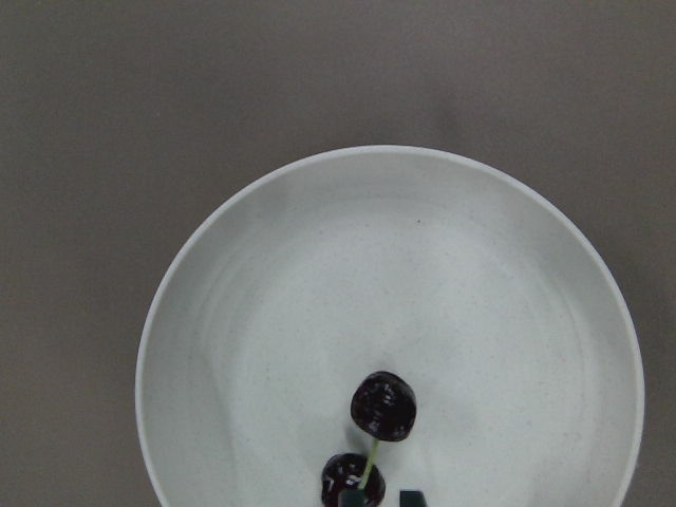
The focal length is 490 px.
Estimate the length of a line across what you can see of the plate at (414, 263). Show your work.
True size: about 19.2 cm
Edges: (145, 326), (632, 326)
Size in the image = 632 - 145 = 487 px
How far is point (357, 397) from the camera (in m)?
0.202
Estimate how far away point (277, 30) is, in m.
0.223
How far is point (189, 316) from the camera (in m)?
0.210
